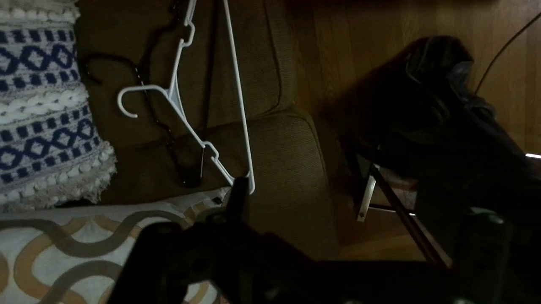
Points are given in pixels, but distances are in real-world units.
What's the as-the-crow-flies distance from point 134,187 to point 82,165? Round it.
11cm
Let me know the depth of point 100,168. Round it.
60cm
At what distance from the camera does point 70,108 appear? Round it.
53cm
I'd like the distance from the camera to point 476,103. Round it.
68cm
